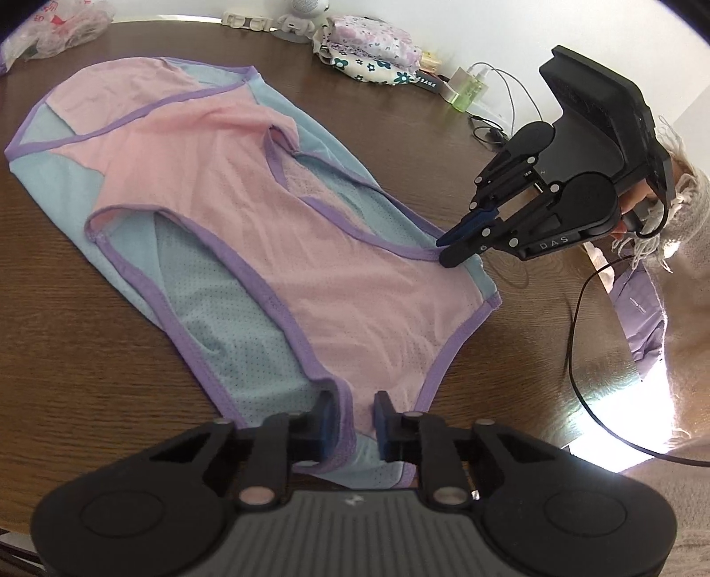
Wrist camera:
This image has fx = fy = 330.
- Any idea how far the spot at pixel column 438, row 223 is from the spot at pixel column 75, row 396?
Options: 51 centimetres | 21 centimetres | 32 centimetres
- 32 centimetres
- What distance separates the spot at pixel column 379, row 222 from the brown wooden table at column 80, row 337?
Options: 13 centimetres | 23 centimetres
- 23 centimetres
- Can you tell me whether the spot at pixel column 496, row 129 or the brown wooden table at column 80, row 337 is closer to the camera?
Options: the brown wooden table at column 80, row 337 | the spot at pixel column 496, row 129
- the brown wooden table at column 80, row 337
